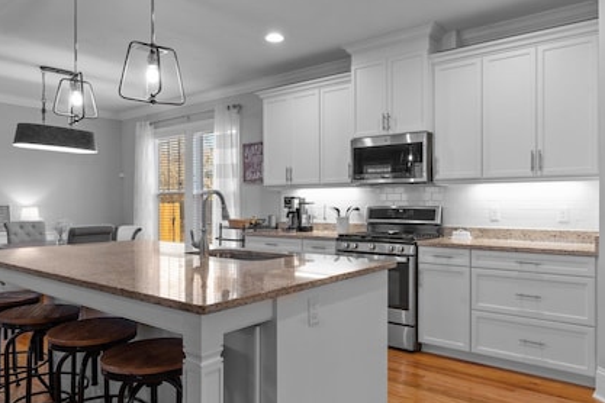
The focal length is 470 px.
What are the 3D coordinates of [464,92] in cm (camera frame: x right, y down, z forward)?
(134, -90, 389)

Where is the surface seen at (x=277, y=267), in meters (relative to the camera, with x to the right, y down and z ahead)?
(-0.12, 0.31, 2.20)

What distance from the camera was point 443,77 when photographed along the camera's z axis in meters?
4.01

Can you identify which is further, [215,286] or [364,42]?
[364,42]

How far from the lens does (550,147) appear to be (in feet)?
11.5

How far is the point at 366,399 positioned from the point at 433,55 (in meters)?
2.93

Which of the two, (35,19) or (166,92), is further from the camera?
(166,92)

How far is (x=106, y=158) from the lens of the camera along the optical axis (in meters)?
7.60

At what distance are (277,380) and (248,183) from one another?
4.27 m

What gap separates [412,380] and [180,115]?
16.6 ft

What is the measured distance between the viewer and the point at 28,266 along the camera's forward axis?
90.0 inches

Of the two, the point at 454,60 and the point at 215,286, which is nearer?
the point at 215,286

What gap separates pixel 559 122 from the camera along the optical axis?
3460mm

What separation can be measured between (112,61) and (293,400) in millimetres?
4389

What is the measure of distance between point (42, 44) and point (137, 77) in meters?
1.28

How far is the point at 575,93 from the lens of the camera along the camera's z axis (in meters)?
3.39

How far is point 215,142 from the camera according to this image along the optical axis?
607cm

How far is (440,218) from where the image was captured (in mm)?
4310

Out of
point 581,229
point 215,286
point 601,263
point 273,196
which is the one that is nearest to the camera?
point 215,286

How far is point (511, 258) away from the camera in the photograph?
338 cm

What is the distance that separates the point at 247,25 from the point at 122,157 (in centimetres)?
463

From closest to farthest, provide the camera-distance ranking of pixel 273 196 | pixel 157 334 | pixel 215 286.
pixel 215 286
pixel 157 334
pixel 273 196

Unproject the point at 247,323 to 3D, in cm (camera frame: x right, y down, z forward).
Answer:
(-19, 43, 163)
